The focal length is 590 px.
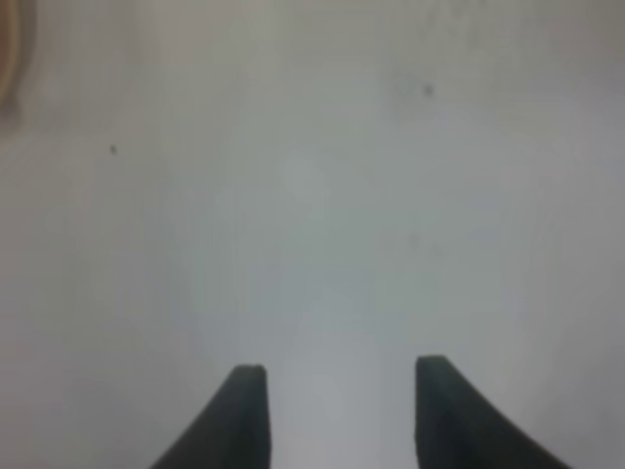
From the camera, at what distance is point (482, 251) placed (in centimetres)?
25.9

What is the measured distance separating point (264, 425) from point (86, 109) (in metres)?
0.20

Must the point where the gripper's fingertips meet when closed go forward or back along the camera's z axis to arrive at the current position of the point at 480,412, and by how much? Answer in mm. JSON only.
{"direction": "back", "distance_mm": 28}

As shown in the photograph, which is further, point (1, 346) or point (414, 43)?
point (1, 346)

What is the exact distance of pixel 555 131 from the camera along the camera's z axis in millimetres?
237

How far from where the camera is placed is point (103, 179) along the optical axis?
10.66 inches

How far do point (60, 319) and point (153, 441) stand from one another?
82 millimetres

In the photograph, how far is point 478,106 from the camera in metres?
0.24

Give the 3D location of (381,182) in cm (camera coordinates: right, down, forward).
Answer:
(2.8, -2.3, 25.4)

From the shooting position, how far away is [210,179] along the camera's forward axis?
10.38 inches

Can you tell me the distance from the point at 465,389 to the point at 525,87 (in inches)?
6.54

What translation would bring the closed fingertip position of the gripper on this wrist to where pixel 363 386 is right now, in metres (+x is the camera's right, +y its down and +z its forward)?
(0.021, 0.044, 0.172)

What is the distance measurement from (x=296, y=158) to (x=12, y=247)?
0.15 metres

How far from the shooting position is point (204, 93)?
25.1 cm

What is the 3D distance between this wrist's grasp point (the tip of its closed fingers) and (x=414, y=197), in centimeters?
14.8

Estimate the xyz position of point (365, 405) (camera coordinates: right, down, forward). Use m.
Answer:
(0.025, 0.084, 0.296)

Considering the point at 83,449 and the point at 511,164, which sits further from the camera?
the point at 83,449

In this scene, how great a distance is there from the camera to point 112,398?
1.034 feet

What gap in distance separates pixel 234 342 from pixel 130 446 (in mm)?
92

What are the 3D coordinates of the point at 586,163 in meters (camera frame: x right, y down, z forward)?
(0.109, -0.029, 0.240)

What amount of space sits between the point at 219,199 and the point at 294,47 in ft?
0.24

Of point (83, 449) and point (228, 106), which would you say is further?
point (83, 449)

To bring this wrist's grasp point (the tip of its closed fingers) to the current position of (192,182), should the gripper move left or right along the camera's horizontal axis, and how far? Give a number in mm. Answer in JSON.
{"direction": "left", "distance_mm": 57}

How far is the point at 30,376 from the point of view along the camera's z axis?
0.32 metres

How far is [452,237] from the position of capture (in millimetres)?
259
